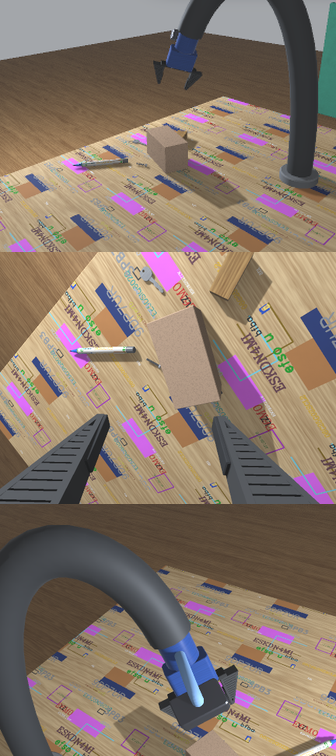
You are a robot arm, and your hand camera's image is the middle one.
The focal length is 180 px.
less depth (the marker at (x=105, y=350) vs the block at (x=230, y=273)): the block
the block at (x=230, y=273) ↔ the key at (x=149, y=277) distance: 12.3 centimetres
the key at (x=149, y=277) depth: 28.9 centimetres
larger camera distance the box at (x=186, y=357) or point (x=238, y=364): point (x=238, y=364)
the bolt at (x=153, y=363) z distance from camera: 32.3 centimetres
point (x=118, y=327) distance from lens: 33.0 centimetres
